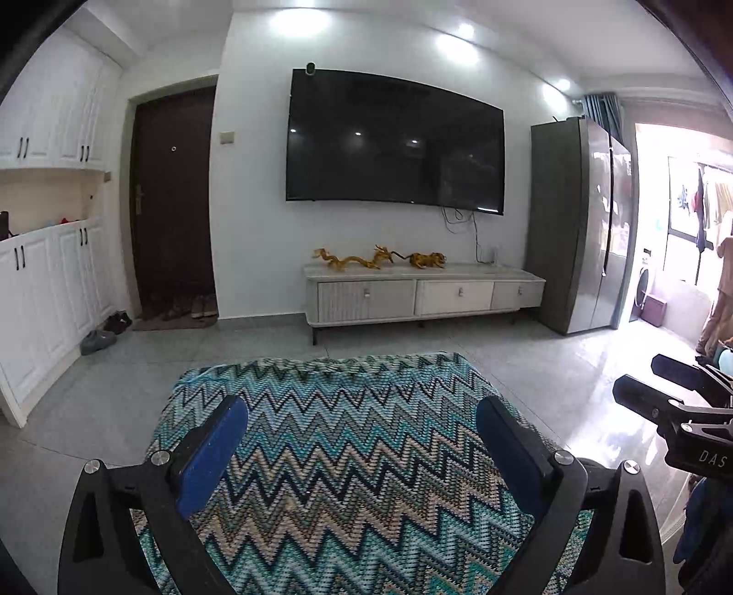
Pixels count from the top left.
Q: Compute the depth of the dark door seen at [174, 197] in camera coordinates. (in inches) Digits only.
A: 71.6
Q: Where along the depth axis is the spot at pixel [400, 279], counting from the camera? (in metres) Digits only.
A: 1.607
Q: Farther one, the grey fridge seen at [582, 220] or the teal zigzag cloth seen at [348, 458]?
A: grey fridge
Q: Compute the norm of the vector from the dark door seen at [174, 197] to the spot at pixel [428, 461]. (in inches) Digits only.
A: 99.4
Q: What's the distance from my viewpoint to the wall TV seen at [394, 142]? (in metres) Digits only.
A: 1.493
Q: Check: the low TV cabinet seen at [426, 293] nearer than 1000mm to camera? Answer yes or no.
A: no
